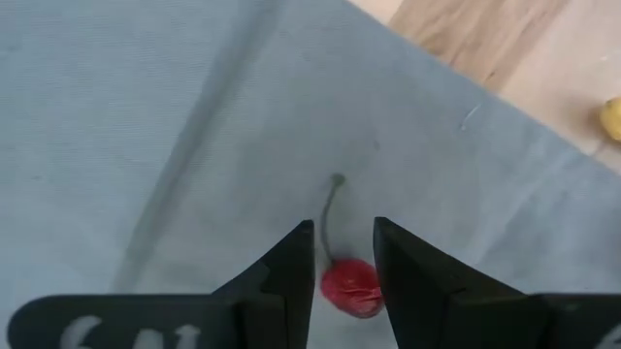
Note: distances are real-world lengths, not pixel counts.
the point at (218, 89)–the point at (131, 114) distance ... 0.03 m
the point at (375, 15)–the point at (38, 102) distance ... 0.12 m
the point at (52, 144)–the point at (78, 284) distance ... 0.06 m
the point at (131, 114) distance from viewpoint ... 0.11 m
